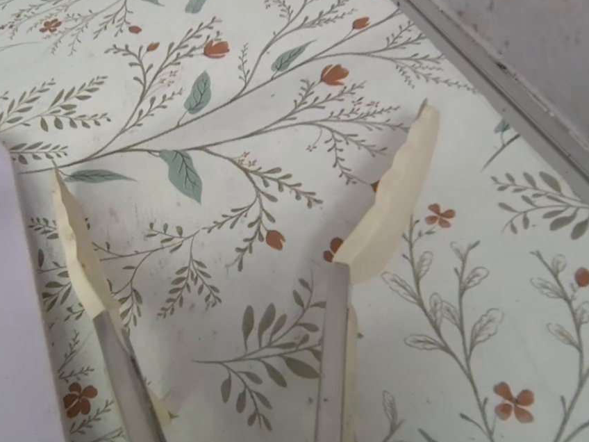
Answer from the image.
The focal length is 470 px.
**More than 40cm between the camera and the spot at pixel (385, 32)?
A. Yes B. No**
B

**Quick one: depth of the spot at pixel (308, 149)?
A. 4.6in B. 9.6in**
B

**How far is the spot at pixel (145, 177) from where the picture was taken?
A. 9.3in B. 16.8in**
A

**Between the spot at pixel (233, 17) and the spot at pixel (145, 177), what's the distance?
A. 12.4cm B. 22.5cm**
A

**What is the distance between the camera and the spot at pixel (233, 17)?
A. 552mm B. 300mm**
B

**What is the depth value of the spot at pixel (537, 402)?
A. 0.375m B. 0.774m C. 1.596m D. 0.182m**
D

